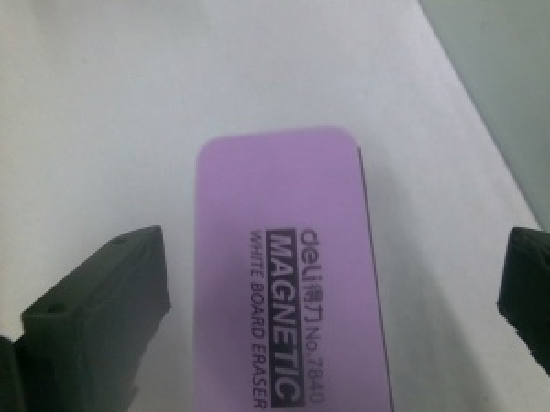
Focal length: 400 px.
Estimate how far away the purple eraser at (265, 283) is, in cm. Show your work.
Actual size ≈ 4.8 cm
Edges: (197, 283), (374, 283)
Size in pixels = 374 − 197 = 177 px
Depth = focal length × actual size ÷ size in pixels = 400 × 4.8 ÷ 177 = 10.8 cm
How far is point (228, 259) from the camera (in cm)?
11.0
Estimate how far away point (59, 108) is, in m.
0.169
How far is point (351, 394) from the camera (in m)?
0.097
